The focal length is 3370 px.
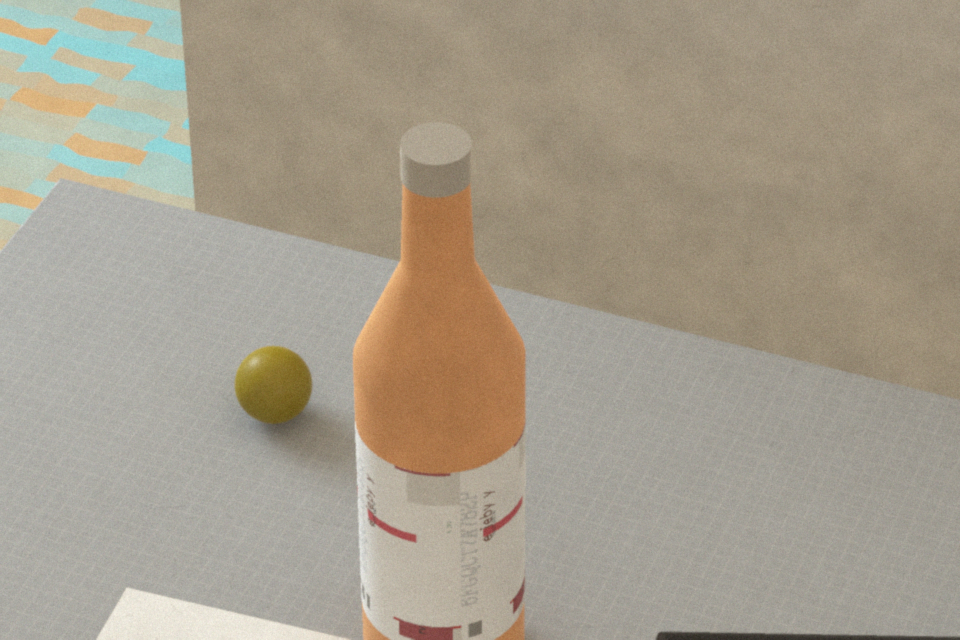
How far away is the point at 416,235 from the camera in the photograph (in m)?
1.421

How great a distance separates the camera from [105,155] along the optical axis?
10.591 feet

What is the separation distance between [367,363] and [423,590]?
120mm

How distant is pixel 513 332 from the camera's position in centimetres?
147.1

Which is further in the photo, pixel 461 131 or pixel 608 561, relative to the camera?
pixel 608 561

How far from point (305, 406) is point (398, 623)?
211 millimetres

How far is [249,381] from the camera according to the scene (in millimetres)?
1704

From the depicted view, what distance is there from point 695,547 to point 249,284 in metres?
0.310

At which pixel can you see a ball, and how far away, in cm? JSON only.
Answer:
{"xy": [273, 384], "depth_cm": 170.0}

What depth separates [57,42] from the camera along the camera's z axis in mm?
3375

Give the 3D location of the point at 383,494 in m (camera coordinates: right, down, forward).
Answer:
(-0.043, 0.077, 1.493)

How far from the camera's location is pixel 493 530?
4.937 ft

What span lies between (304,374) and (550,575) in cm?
17.2

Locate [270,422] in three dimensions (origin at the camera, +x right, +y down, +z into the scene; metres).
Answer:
(-0.107, 0.052, 1.715)

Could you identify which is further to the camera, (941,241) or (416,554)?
(941,241)

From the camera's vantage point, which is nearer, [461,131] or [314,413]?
[461,131]

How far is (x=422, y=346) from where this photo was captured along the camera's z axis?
144.2 centimetres

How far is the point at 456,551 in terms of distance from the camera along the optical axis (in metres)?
1.503
